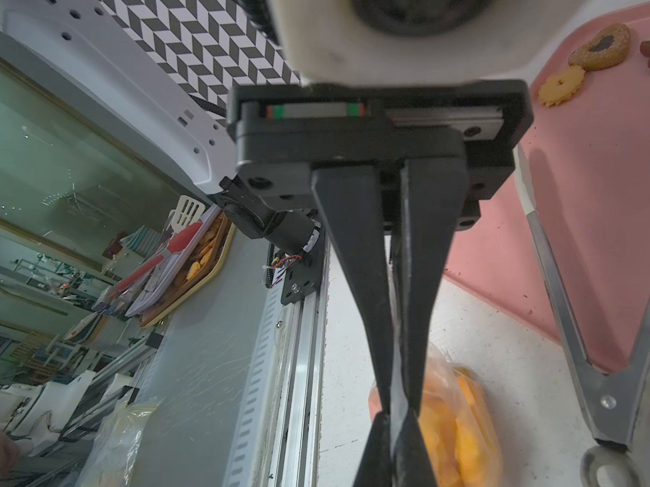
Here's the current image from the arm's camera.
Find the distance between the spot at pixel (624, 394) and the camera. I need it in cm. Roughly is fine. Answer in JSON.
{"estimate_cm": 12}

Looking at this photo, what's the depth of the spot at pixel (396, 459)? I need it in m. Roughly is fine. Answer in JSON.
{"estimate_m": 0.07}

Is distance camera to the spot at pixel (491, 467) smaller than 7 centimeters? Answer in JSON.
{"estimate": false}

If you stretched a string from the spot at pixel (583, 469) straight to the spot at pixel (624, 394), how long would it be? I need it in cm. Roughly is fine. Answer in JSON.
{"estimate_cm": 4}

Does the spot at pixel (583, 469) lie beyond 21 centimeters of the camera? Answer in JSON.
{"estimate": false}

